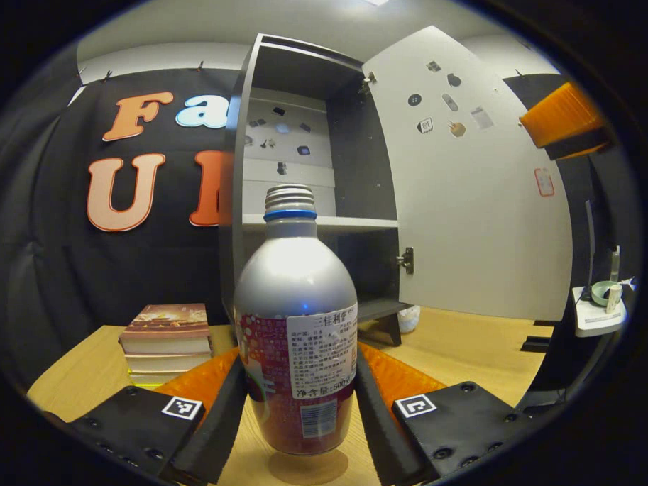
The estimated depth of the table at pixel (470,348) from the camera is 363 mm.
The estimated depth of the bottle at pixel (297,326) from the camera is 83 mm.
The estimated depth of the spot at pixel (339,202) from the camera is 725 mm.
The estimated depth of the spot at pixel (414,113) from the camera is 403 mm.
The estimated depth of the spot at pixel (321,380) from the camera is 84 mm.
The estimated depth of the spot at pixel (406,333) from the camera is 506 mm.
